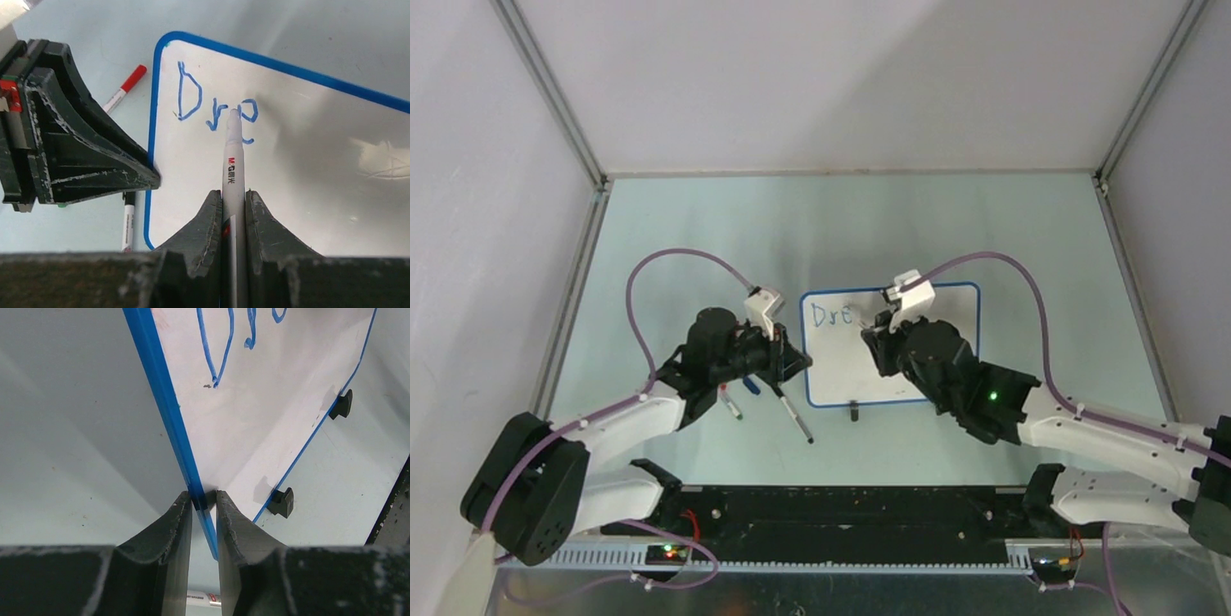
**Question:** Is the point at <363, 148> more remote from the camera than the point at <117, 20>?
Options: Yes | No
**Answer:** No

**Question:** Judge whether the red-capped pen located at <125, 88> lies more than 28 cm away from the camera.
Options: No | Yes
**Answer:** Yes

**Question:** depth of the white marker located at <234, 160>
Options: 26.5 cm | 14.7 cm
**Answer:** 14.7 cm

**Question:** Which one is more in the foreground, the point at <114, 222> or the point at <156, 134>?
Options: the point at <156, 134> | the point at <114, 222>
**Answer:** the point at <156, 134>

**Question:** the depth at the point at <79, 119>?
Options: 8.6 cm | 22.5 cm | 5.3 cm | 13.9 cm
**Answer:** 22.5 cm

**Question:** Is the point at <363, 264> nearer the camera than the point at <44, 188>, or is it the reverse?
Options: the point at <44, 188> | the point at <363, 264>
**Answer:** the point at <363, 264>

